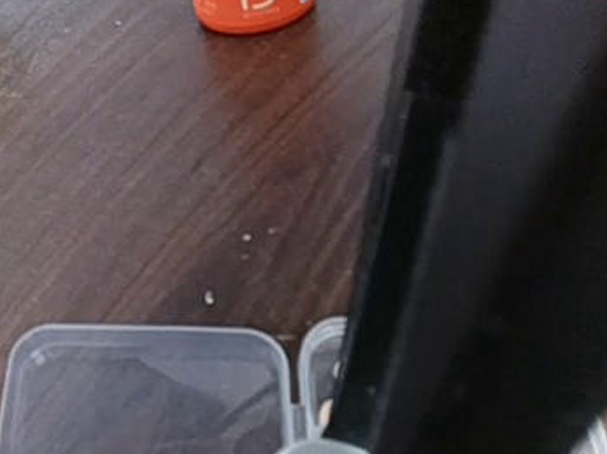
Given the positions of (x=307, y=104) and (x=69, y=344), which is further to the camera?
(x=307, y=104)

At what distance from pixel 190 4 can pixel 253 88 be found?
7.7cm

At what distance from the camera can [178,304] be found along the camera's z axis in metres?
0.162

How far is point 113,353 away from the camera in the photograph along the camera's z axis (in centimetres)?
15.4

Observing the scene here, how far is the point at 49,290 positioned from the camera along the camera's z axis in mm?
170

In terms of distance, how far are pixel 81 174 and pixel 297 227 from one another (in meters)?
0.083

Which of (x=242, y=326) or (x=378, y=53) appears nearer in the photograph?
(x=242, y=326)

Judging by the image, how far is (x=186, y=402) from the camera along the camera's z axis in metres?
0.143

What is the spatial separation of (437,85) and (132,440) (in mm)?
119

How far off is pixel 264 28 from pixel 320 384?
0.154 metres

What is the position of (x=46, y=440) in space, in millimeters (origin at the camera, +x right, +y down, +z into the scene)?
(-70, 53, 141)

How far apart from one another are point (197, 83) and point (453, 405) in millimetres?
207

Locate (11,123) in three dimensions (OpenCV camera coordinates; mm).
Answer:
(-121, -45, 225)

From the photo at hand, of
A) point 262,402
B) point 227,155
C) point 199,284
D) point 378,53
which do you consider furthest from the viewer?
point 378,53

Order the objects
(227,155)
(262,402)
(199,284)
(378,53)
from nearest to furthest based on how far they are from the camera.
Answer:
(262,402), (199,284), (227,155), (378,53)

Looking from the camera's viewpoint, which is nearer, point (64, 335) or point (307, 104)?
point (64, 335)

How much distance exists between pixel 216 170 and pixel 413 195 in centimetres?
13.6

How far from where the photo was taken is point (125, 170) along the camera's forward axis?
0.197m

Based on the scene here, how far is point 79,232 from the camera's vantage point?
183mm

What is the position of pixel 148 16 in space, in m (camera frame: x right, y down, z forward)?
(-0.073, -0.098, 0.259)

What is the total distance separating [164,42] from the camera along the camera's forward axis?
0.796 ft

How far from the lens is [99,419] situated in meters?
0.143

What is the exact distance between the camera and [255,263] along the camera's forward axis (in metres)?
0.167
